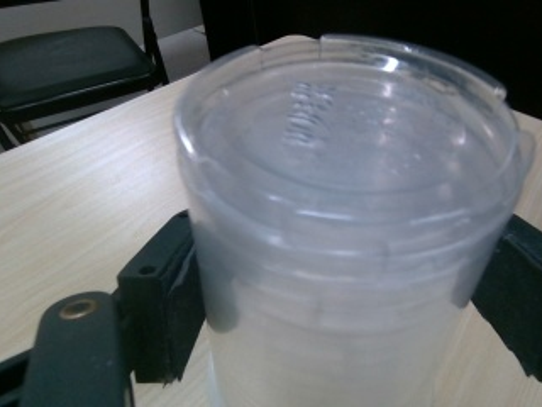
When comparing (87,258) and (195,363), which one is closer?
(195,363)

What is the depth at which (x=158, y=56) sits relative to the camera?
1.045 m

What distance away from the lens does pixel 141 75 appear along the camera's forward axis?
3.294ft

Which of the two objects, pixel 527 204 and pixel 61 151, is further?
pixel 61 151

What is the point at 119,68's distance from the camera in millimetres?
984

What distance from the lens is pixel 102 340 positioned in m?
0.058

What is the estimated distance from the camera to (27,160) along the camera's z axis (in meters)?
0.354

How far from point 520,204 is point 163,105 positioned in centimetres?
36.8

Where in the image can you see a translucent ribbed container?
[342, 221]

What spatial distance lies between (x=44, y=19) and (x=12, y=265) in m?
1.282

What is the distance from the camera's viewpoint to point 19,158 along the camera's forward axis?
35.6cm

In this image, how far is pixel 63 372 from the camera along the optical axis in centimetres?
5.2

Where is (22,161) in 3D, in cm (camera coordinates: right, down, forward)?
(-22.3, -3.8, 35.1)

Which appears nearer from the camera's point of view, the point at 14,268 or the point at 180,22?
the point at 14,268

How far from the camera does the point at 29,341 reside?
0.230 meters

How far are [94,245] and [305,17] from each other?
1137 millimetres

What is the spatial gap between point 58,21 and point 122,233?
1.302 meters

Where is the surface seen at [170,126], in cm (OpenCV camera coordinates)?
(-10.2, -7.9, 38.7)
